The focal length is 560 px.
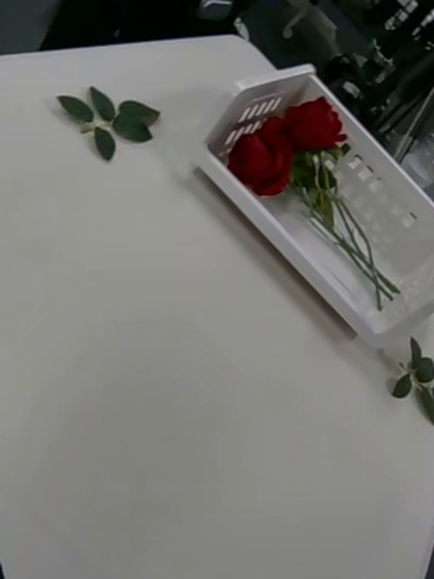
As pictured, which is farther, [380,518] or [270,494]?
[380,518]

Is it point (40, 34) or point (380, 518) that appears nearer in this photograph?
point (380, 518)

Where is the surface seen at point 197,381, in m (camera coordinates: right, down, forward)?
(-0.018, 0.088, 0.532)

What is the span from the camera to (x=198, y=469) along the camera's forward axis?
18.79 inches

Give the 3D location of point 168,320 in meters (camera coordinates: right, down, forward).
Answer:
(-0.047, 0.031, 0.557)

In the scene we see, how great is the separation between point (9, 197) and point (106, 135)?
169mm

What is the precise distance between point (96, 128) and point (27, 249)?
212mm

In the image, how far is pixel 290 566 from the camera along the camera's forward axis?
0.470 m

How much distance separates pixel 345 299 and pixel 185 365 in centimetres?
24.6

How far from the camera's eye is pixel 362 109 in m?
1.111

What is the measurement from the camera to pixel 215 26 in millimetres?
2365

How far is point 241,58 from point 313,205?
0.377m

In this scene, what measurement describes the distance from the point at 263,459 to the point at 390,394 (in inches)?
9.68

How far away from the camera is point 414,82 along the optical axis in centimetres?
38.0

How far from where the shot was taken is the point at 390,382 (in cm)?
70.4

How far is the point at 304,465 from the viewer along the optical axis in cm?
54.6

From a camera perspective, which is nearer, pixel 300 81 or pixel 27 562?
pixel 27 562

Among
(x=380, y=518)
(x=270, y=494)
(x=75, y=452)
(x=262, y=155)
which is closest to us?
(x=75, y=452)

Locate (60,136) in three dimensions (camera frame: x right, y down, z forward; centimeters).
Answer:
(-17.1, -16.8, 62.5)

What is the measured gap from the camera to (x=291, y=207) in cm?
79.9

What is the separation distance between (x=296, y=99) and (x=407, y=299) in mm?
364

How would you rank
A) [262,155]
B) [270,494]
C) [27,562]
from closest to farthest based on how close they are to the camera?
1. [27,562]
2. [270,494]
3. [262,155]

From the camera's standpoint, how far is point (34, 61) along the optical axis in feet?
2.221
